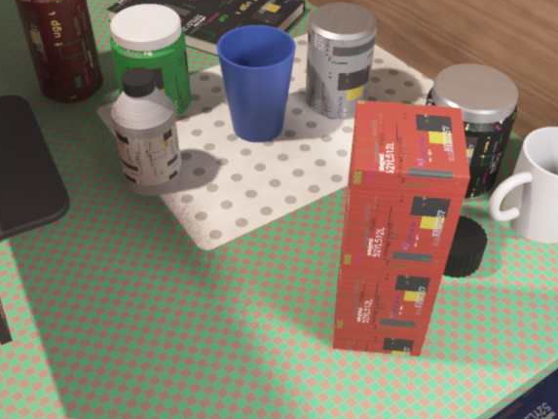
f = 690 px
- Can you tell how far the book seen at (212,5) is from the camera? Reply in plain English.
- From where the picture was taken, the book seen at (212,5) is about 37 inches away.
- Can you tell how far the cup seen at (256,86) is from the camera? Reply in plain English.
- From where the picture was taken, the cup seen at (256,86) is about 28 inches away.
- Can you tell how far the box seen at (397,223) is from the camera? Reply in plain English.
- From where the picture was taken, the box seen at (397,223) is about 18 inches away.
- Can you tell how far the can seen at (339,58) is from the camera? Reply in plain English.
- From where the picture was taken, the can seen at (339,58) is about 29 inches away.
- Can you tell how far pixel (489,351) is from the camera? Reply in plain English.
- From where the picture was taken, pixel (489,351) is about 23 inches away.
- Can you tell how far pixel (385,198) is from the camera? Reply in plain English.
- From where the picture was taken, pixel (385,198) is about 18 inches away.
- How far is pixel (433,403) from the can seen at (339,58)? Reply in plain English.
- The distance from pixel (433,403) to the can seen at (339,58) is 15 inches.
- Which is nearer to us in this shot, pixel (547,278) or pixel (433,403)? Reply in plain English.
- Between pixel (547,278) and pixel (433,403), the one closer to the camera is pixel (433,403).
